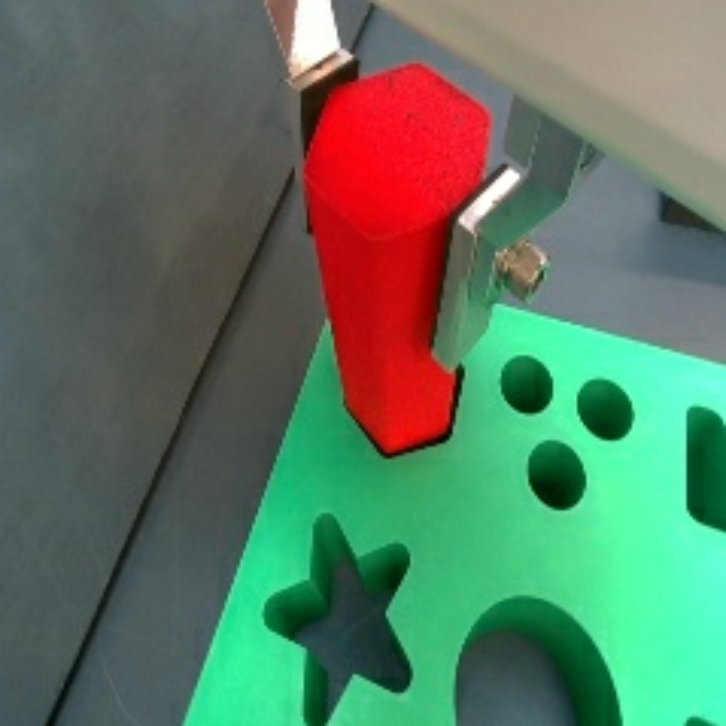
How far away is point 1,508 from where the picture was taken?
202 millimetres

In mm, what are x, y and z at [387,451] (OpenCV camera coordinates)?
(10, 26, 189)

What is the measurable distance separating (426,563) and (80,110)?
0.240 metres

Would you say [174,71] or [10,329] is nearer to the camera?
[10,329]

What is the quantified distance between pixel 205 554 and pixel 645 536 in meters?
0.194

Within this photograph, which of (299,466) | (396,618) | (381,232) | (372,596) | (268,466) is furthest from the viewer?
(268,466)

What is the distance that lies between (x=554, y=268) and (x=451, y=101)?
0.187 m

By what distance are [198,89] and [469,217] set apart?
0.250m

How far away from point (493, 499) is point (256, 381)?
0.149m

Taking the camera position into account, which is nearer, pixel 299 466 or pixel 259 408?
pixel 299 466

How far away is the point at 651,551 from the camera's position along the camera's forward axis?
17.1 centimetres

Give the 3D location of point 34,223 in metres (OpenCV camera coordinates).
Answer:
(-0.157, -0.050, 0.223)

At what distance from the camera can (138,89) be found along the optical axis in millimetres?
267

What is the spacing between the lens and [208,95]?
301mm

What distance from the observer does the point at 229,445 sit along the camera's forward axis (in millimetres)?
260

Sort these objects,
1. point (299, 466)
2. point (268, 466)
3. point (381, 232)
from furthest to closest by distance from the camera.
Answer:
point (268, 466), point (299, 466), point (381, 232)

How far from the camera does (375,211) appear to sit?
11.3cm

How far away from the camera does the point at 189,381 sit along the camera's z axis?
272 mm

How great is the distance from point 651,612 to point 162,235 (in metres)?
0.266

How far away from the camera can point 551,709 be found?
19.2cm

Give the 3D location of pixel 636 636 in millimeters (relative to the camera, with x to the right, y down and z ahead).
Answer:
(92, 69, 160)

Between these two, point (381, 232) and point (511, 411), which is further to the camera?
point (511, 411)

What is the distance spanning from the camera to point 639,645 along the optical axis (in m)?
0.159
